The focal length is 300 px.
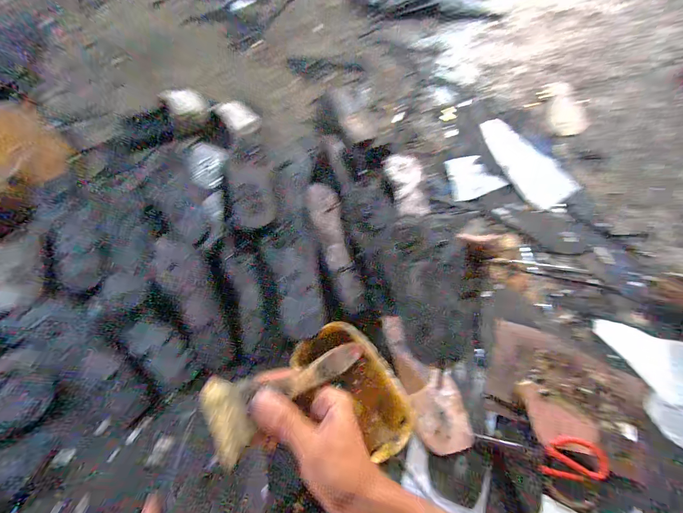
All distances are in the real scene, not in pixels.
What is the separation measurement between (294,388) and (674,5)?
1871mm

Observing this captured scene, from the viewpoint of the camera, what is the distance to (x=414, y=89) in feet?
2.825

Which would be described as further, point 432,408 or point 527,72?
point 527,72

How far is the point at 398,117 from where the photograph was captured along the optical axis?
0.824 meters

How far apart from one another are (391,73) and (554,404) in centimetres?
89.1

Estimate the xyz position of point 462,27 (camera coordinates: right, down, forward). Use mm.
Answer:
(408, -769, 1007)

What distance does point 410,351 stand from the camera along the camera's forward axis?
52.2 centimetres

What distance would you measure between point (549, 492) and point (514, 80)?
105.2 cm

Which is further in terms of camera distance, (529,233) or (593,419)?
(529,233)

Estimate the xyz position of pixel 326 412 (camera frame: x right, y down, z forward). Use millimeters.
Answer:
(-13, 139, 266)

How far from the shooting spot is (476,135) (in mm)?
792

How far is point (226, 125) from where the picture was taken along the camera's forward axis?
0.699 metres

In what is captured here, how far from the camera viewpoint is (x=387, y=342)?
522 mm

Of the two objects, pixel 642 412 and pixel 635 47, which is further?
pixel 635 47

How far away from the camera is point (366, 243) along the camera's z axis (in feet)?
1.853

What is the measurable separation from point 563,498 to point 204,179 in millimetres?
807

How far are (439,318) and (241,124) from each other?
621mm

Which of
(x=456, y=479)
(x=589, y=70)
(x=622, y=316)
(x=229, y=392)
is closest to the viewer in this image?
(x=229, y=392)

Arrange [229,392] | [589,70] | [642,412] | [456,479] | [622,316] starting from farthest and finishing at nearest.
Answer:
1. [589,70]
2. [622,316]
3. [642,412]
4. [456,479]
5. [229,392]

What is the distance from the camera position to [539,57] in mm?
969

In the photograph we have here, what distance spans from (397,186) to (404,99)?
0.342m

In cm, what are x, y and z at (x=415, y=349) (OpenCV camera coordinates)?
(13.0, 16.2, 52.4)

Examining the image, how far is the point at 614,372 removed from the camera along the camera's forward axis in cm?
54.3
